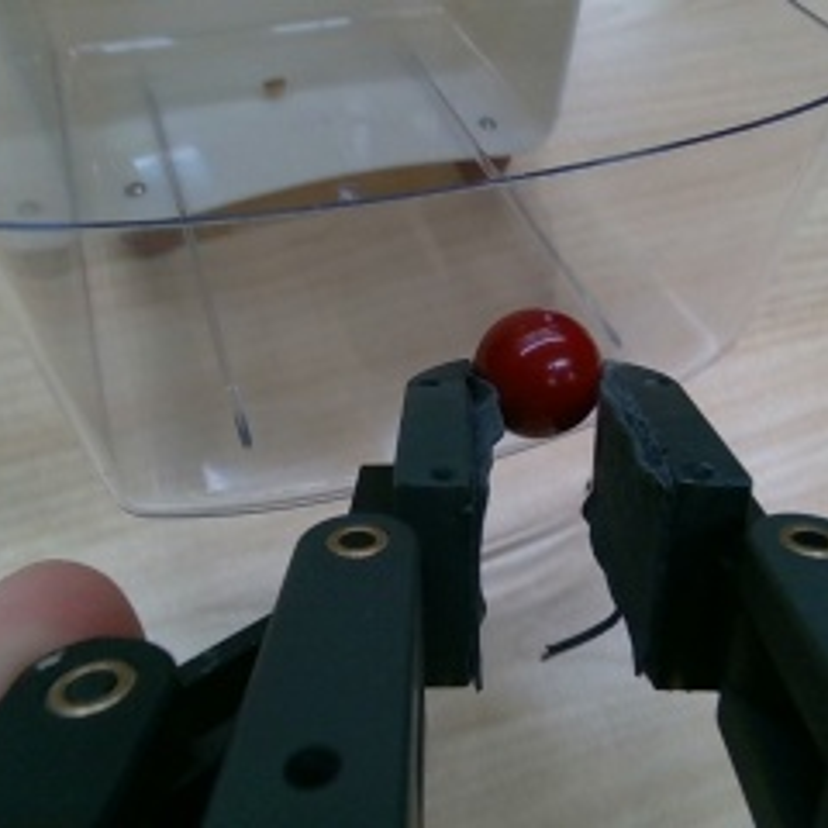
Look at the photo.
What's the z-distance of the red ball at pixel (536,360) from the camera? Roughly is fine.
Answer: 0.11 m
